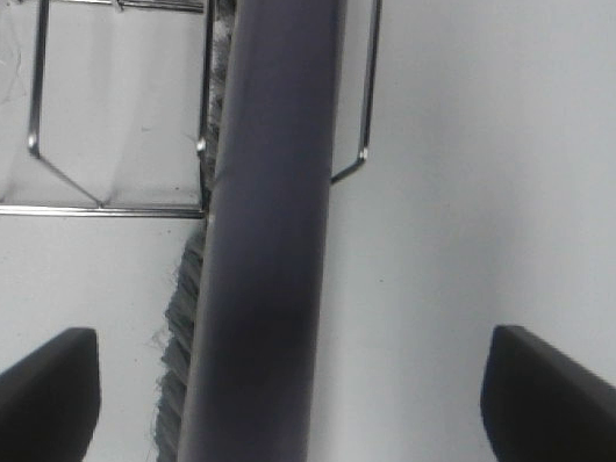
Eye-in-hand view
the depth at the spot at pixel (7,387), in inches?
3.5in.
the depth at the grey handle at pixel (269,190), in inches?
5.7in.
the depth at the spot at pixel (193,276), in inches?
9.4in.
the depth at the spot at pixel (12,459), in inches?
3.3in.
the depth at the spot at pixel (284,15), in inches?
5.9in.
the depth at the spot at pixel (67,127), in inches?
9.1in.
